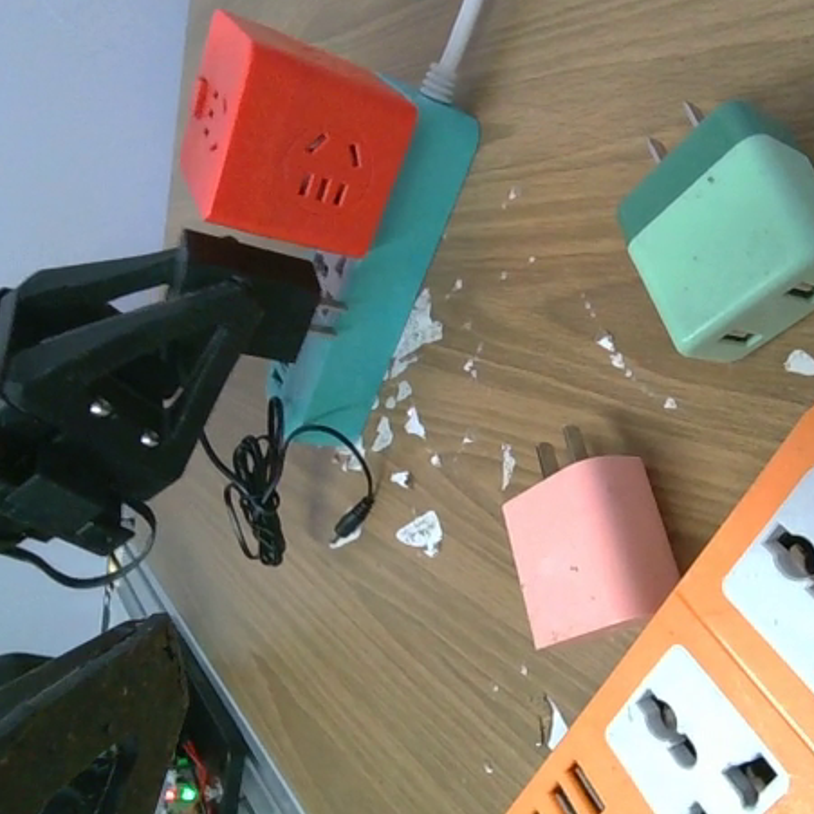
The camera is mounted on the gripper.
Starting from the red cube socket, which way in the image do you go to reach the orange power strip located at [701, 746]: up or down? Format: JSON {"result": "down"}
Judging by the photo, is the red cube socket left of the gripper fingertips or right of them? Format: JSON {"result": "left"}
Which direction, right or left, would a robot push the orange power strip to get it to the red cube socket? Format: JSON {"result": "left"}
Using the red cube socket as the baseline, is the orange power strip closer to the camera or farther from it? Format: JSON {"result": "closer"}
